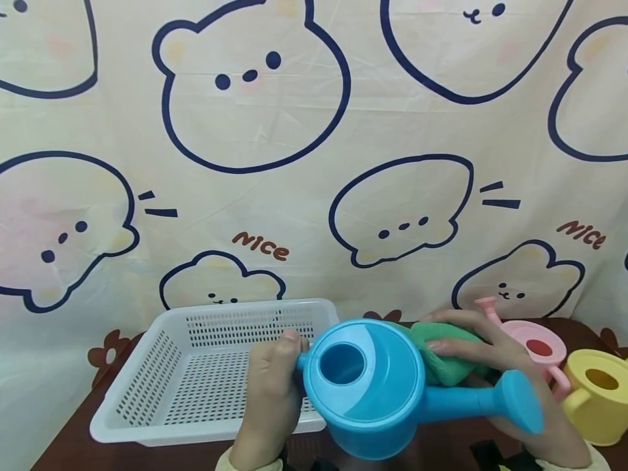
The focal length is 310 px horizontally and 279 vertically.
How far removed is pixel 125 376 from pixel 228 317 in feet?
0.642

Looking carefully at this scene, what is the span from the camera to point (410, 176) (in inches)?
20.09

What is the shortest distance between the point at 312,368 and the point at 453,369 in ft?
0.375

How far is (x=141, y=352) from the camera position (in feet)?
1.732

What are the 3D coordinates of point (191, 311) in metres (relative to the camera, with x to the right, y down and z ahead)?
(-0.240, 0.166, 0.629)

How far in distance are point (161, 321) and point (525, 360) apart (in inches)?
22.27

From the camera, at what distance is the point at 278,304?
63.1 cm

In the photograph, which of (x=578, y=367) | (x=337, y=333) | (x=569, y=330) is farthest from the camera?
(x=569, y=330)

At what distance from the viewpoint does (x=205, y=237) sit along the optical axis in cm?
57.5

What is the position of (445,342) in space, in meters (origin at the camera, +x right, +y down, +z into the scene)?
(0.110, 0.099, 0.255)

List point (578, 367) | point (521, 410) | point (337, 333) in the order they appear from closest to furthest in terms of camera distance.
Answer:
point (521, 410) → point (337, 333) → point (578, 367)

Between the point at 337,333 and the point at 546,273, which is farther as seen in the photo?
the point at 546,273

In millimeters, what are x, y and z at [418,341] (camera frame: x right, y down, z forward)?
(88, 99, 259)

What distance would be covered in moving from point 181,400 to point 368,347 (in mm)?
450

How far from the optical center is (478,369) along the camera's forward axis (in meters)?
0.277

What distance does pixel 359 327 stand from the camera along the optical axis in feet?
0.894

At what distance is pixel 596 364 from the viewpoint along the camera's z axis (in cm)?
43.4

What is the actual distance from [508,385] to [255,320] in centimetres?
50.3

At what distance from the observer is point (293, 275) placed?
62.5cm

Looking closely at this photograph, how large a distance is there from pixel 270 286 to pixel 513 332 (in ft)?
1.475

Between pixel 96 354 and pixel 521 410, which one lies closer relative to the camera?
pixel 521 410

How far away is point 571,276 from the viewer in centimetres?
60.9

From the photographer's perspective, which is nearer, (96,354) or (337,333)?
(337,333)
